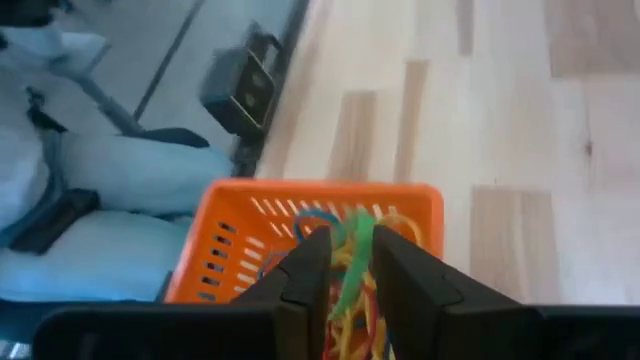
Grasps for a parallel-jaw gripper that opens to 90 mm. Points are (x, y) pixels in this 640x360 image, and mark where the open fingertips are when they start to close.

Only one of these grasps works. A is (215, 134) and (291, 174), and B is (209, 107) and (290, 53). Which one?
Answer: B

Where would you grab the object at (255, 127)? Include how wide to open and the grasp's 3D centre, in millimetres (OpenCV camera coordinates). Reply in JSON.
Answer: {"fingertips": [[202, 111], [282, 121]], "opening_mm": 74, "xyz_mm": [-58, -48, 231]}

